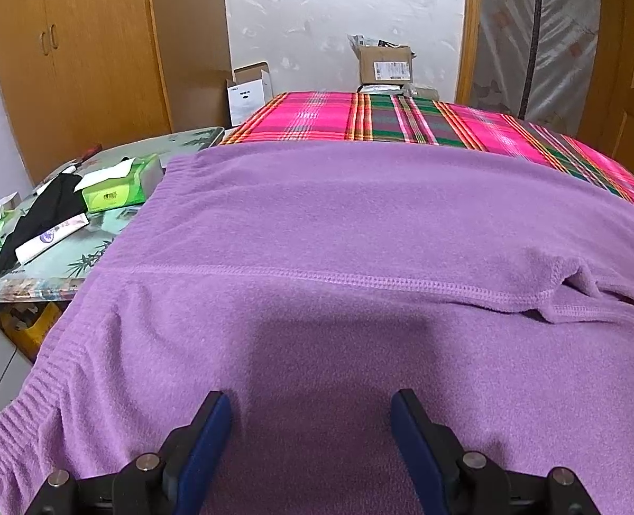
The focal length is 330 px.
Prompt: Quick one: depth of the purple garment @ (368, 258)? [mm] Answer in JSON.
Response: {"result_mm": 172}

Prompt: Quick one: depth of the surface at (300, 318)? [mm] Answer in JSON.
Response: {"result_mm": 143}

Prompt: Quick one: depth of the surface at (505, 513)? [mm] Answer in JSON.
Response: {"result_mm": 45}

Prompt: Quick one: depth of the surface at (440, 454)? [mm] Answer in JSON.
Response: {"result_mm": 69}

Prompt: Quick one: depth of the surface at (451, 506)? [mm] Answer in JSON.
Response: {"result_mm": 54}

Prompt: Quick one: depth of the surface at (400, 358)? [mm] Answer in JSON.
Response: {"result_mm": 129}

